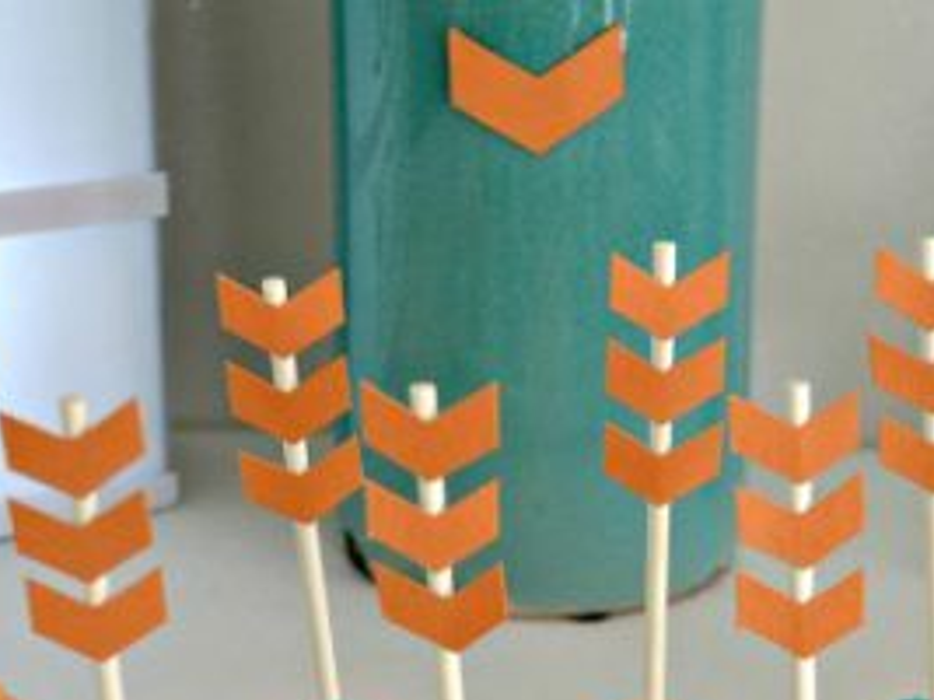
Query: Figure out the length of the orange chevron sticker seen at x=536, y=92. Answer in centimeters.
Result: Best guess, 4.2 cm.
